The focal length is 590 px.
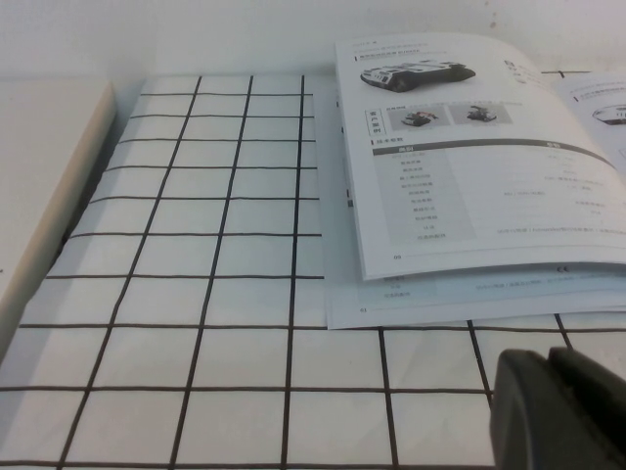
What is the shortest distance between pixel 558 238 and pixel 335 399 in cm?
14.8

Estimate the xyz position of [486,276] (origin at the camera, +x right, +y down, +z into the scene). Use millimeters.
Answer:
(105, 20, 351)

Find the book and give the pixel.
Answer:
[469, 158]

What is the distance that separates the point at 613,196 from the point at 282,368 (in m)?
0.223

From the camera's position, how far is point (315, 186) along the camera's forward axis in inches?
17.10

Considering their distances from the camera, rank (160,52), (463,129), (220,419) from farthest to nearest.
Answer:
(160,52)
(463,129)
(220,419)

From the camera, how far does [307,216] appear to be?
0.407 m

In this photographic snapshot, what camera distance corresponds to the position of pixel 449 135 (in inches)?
15.75

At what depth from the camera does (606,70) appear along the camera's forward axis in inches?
22.51

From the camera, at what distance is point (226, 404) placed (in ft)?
0.955

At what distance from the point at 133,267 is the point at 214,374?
4.05 inches

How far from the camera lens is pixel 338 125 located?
0.500 m

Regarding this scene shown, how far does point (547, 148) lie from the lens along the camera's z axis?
15.28 inches

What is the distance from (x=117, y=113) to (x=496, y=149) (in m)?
0.383

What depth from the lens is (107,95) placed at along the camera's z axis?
0.558 metres

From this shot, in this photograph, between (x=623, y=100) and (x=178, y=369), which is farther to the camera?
(x=623, y=100)

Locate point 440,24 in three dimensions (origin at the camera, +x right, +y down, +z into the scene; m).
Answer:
(0.120, -0.200, 0.544)

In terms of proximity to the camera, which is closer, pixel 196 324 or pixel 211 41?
pixel 196 324
